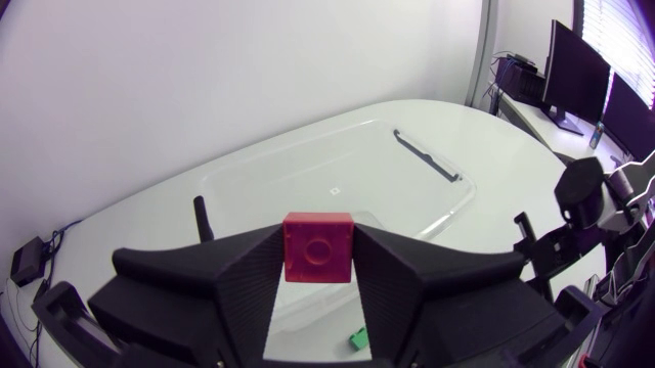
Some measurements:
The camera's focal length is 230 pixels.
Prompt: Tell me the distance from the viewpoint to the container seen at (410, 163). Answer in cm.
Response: I'd estimate 31.5 cm.

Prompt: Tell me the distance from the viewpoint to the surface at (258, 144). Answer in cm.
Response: I'd estimate 61.4 cm.

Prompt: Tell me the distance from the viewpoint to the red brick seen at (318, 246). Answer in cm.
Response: I'd estimate 9.7 cm.

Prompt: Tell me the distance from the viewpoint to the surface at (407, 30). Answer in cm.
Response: I'd estimate 69.7 cm.

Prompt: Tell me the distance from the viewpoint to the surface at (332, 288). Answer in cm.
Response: I'd estimate 15.2 cm.

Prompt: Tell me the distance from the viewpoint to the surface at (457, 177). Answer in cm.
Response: I'd estimate 24.5 cm.

